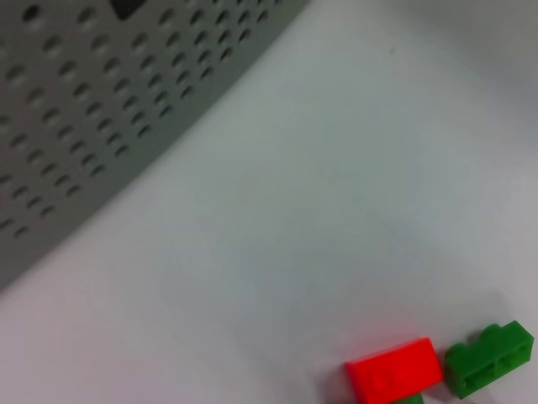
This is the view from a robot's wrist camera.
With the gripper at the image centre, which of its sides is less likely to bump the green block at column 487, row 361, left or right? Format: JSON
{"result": "left"}
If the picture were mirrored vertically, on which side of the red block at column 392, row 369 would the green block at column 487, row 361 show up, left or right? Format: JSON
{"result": "right"}
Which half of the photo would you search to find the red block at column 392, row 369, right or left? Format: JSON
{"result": "right"}
